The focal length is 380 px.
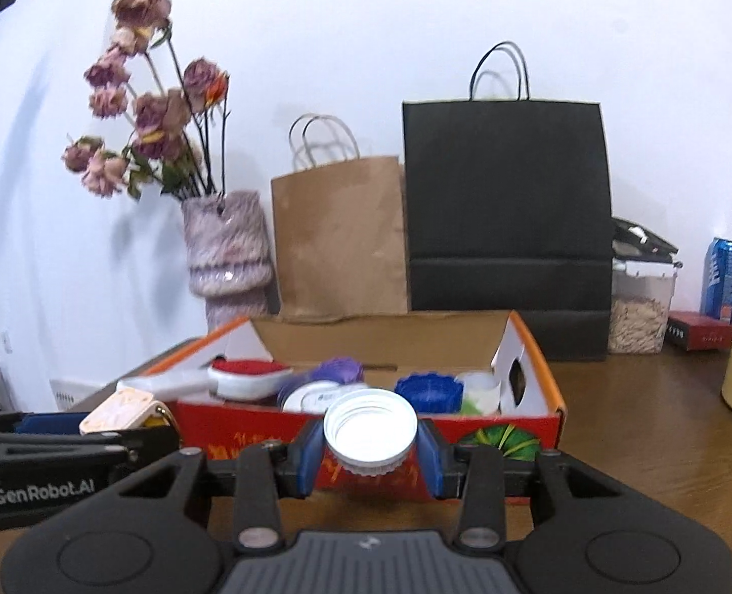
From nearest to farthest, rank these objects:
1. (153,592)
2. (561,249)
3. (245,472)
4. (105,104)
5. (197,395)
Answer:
1. (153,592)
2. (245,472)
3. (197,395)
4. (561,249)
5. (105,104)

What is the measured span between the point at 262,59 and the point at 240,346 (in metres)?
0.492

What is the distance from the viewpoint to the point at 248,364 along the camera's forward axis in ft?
1.163

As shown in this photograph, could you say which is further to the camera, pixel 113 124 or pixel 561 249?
pixel 113 124

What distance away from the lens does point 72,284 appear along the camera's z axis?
2.554 ft

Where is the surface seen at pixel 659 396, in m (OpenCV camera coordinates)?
(0.311, 0.095, 0.297)

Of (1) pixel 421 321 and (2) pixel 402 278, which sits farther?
(2) pixel 402 278

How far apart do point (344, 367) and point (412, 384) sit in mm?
110

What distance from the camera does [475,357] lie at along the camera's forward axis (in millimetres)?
416

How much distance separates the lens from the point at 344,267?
1.687 ft

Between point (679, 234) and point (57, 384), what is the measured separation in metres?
1.620

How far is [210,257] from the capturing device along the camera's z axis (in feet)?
1.640

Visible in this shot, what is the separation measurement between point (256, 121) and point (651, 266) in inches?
24.80

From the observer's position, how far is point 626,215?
46.9 centimetres

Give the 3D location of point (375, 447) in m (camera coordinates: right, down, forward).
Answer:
(0.003, 0.055, 0.129)

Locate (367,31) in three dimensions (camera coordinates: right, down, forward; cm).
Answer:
(0.0, -43.3, 49.6)

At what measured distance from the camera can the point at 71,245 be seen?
75.0cm

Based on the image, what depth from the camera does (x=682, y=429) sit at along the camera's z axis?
0.235 meters

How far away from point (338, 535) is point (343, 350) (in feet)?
1.323

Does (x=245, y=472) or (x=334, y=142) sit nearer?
(x=245, y=472)

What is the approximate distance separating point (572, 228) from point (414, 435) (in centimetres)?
37.1

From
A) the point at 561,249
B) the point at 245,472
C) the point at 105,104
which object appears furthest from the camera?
the point at 105,104

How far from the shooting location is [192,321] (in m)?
0.695
